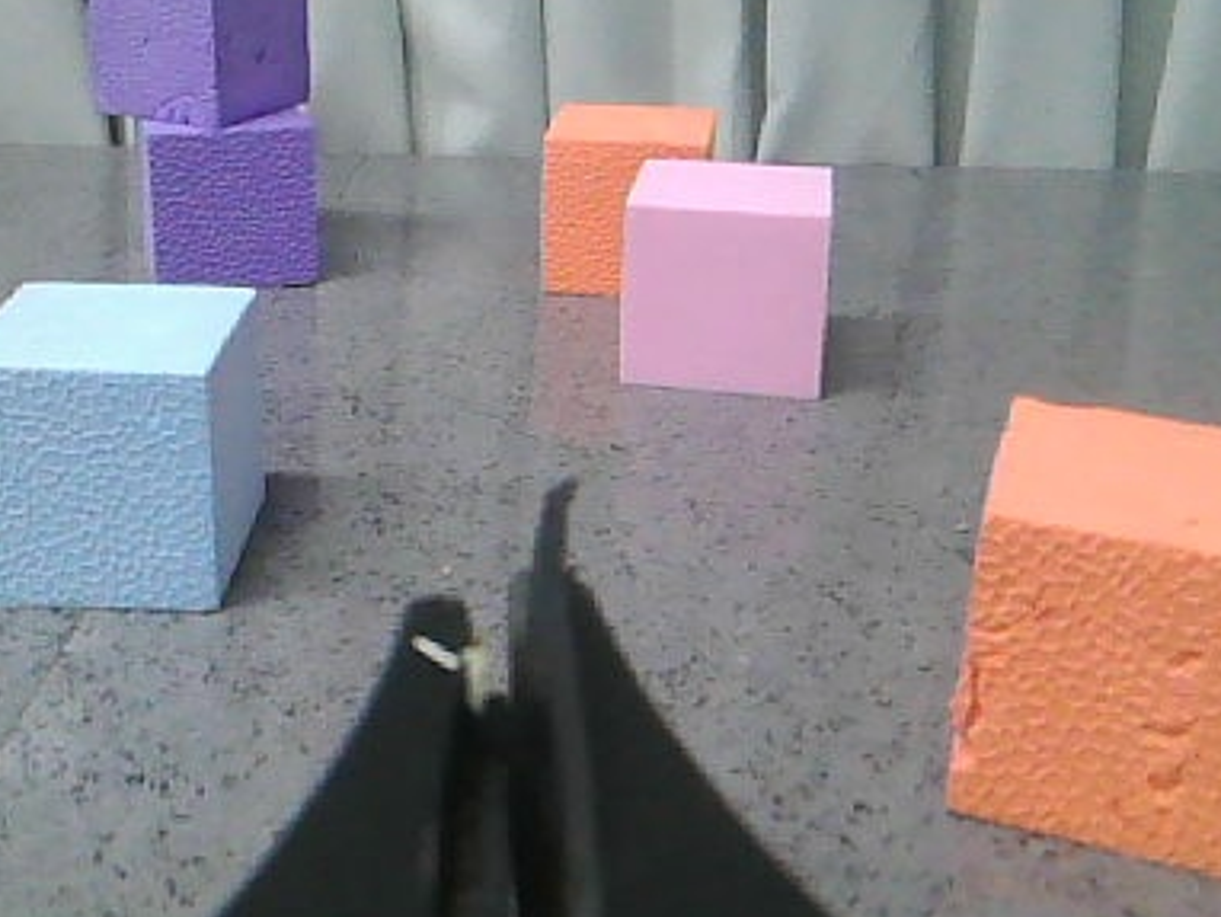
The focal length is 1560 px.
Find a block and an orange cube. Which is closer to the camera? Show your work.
Block: at (1168, 583), depth ≈ 25.4 cm
Orange cube: at (599, 145), depth ≈ 54.6 cm
Comparison: 25.4 < 54.6
Answer: block
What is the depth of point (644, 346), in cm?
47.3
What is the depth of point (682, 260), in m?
0.457
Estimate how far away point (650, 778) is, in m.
0.086
